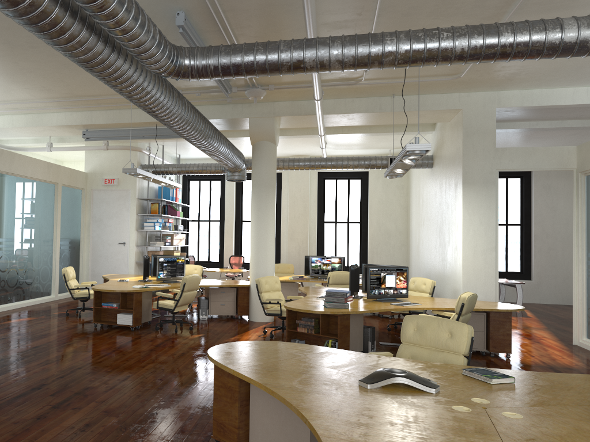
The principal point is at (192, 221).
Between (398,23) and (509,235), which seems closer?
(398,23)

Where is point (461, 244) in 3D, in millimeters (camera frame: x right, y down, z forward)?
(4874, 424, 9282)

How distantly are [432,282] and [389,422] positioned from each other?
25.0 feet

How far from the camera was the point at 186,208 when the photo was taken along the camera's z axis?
18.0m

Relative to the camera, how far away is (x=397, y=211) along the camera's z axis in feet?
52.5

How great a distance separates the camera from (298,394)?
3.09m

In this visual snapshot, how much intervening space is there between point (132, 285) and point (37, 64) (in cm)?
434

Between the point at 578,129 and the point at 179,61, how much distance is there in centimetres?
1061

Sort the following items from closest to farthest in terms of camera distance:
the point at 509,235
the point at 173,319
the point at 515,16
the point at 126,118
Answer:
the point at 515,16 < the point at 173,319 < the point at 126,118 < the point at 509,235

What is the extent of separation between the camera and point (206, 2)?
231 inches

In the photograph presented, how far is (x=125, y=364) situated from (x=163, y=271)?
3885mm

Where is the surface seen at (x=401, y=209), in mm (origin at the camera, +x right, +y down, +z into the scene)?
(6528, -351, 15963)

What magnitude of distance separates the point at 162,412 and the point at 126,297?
4586 millimetres

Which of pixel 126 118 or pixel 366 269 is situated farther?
pixel 126 118

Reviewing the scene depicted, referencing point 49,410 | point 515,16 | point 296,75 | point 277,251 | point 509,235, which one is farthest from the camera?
point 509,235

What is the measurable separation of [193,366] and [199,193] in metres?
11.7

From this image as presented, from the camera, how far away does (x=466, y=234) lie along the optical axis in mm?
9202

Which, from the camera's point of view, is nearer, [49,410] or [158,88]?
[49,410]

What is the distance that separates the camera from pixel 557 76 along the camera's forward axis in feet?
27.3

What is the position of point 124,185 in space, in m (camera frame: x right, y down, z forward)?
(-1.93, -1.02, 14.48)

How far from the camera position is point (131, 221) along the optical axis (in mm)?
14381

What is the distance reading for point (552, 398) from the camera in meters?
3.13

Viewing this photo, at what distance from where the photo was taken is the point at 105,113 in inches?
440
